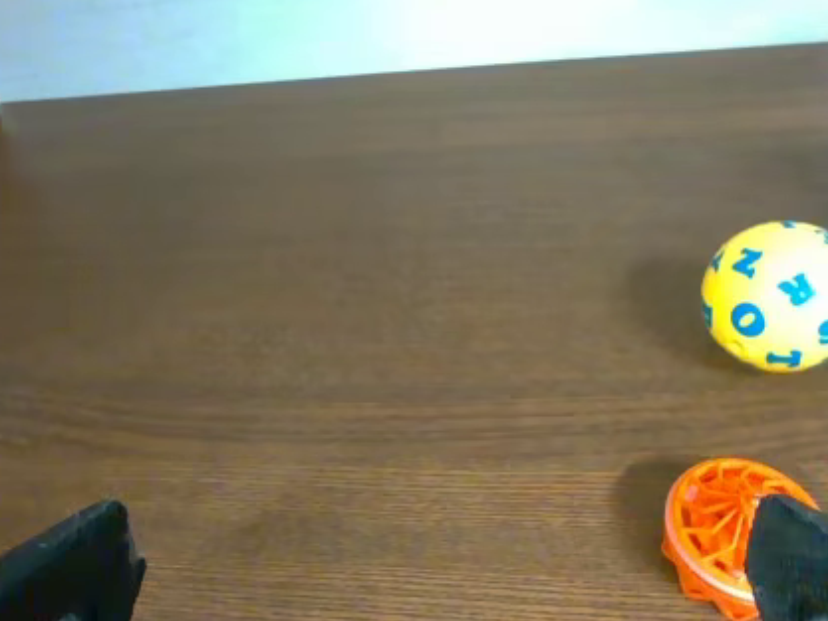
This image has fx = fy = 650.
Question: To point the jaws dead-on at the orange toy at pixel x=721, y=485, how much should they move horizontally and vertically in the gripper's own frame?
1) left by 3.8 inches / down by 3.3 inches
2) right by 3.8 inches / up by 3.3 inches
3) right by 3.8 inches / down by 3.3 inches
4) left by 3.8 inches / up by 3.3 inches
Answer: 3

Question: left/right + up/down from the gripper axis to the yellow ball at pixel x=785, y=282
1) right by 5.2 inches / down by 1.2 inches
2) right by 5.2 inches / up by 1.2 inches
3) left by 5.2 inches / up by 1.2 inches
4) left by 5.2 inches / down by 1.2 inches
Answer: 1

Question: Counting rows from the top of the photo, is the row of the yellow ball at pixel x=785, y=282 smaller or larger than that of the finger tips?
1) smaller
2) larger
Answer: 1

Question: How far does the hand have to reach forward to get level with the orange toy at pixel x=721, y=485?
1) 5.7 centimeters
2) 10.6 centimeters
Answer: 2

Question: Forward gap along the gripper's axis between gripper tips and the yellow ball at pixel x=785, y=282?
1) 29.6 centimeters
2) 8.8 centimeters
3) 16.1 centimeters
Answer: 3

